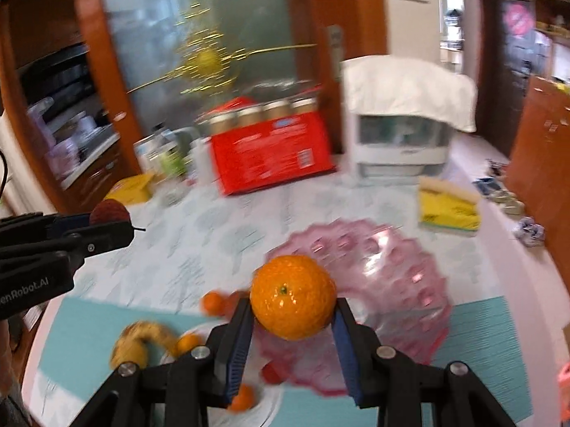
After turning the image 90 degrees clockwise, is the banana above or below the orange located at column 293, row 295?
Answer:
Above.
If the banana were pushed directly away from the centre of the photo, which way would it move in the image, left or right?
Answer:
Left.
